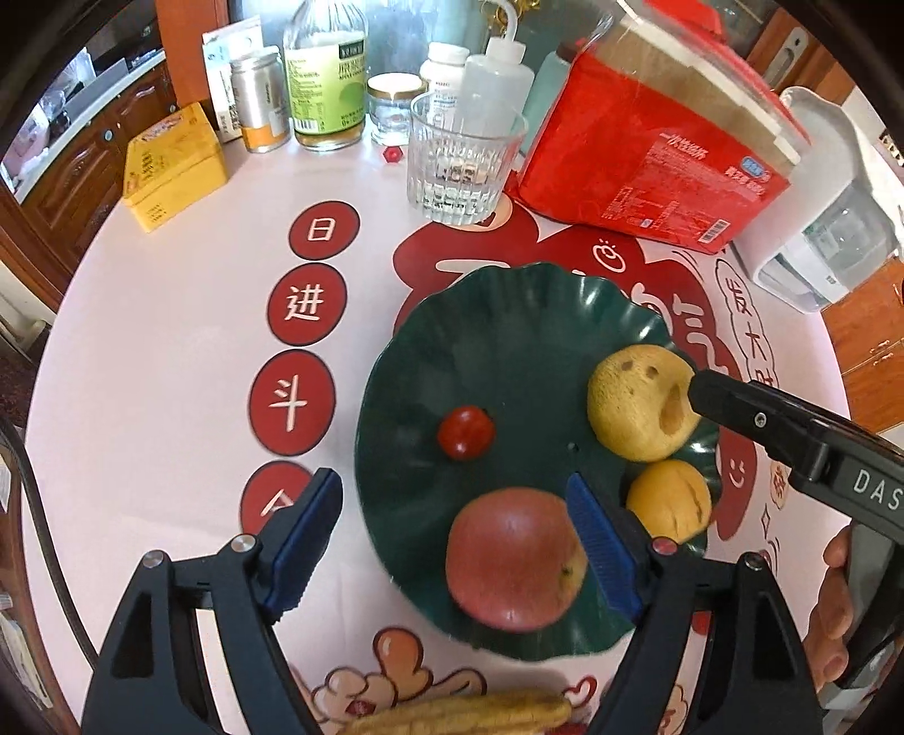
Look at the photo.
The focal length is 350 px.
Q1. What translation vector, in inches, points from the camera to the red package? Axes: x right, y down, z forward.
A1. (6.0, -6.8, 6.5)

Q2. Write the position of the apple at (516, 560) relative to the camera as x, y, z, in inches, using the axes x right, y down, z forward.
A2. (1.0, 2.7, 4.7)

